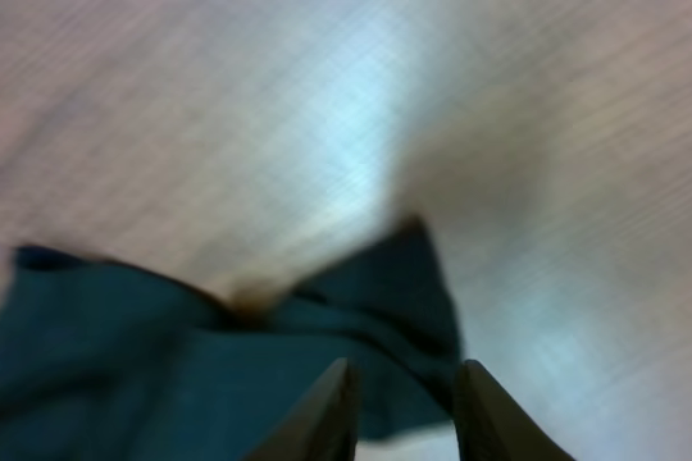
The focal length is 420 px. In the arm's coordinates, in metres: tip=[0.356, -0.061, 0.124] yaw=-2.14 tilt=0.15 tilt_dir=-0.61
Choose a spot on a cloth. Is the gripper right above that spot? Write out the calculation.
Cloth: pixel (140, 378)
Spot straight below the gripper: (405, 226)
Error right in the image ≈ -0.157 m
Error up in the image ≈ -0.093 m
Image right, in the arm's axes = (cos(yaw), sin(yaw)) = (cos(-2.14), sin(-2.14)) = (-0.539, -0.842)
Image up, in the arm's axes = (-sin(yaw), cos(yaw)) = (0.842, -0.539)
Move = error right * image right + error up * image up = -0.157 * (-0.539, -0.842) + (-0.093) * (0.842, -0.539) = (0.006, 0.182) m
New position = tip + move = (0.356, -0.061) + (0.006, 0.182) = (0.362, 0.121) m
Distance to move = sqrt(0.006^2 + 0.182^2) = 0.182 m
Lined up (within 0.02 m)? 0.182 >= 0.02, so no
